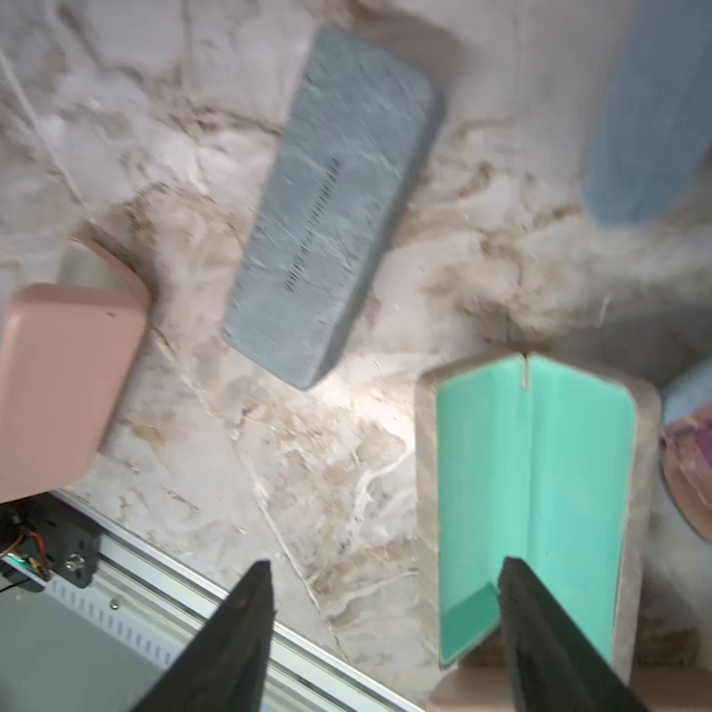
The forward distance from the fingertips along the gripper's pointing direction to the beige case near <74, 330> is 14.7cm.
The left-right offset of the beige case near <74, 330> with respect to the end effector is 18.2cm to the left.
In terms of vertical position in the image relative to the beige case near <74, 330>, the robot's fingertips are further down.
